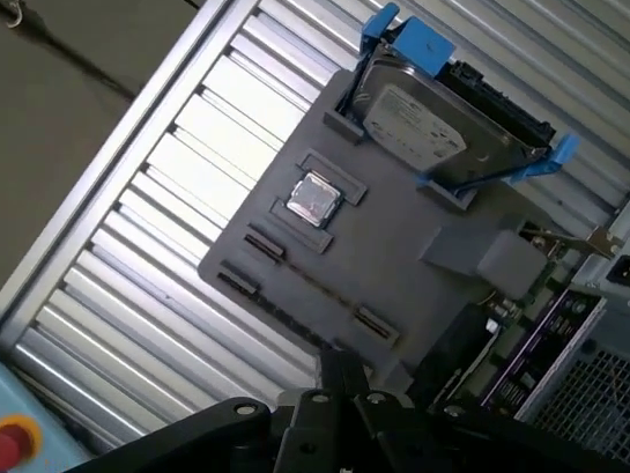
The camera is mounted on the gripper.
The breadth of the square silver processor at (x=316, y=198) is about 3.6 cm.
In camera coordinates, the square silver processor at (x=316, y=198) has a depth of 35.6 cm.
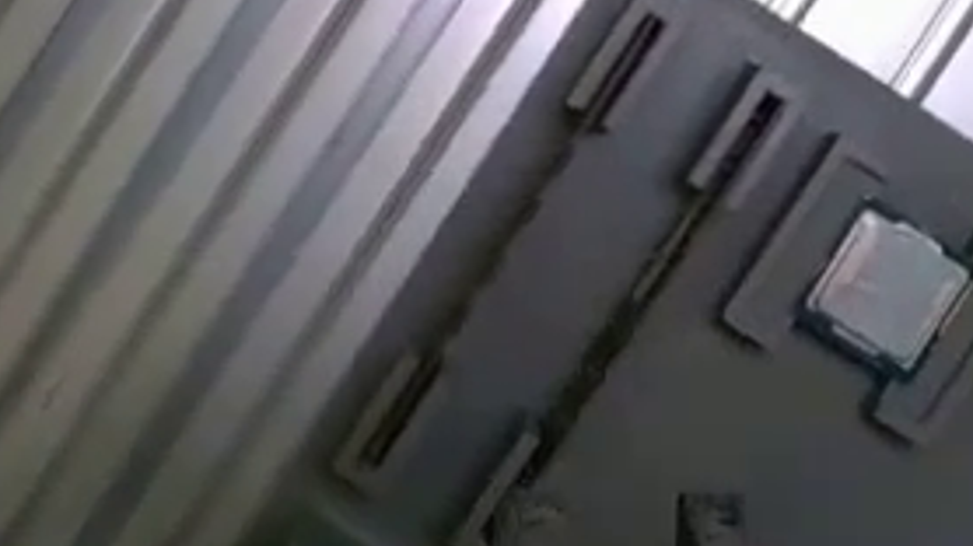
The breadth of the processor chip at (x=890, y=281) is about 3.3 cm.
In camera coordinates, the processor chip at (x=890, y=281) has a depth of 35.3 cm.
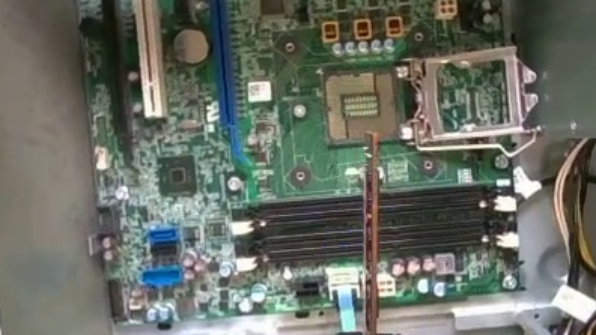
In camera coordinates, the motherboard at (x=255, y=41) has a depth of 34.5 cm.
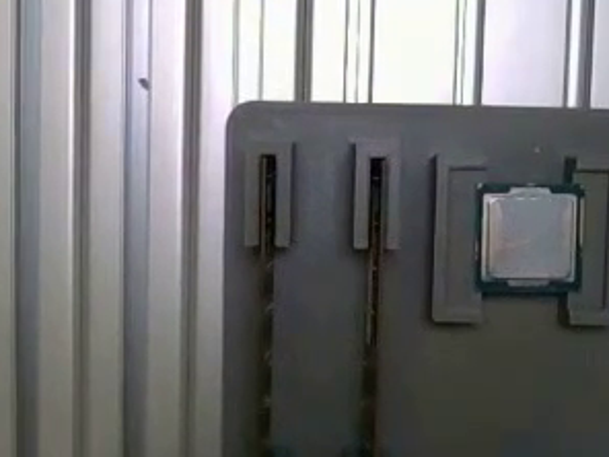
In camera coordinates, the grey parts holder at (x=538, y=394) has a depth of 28.9 cm.
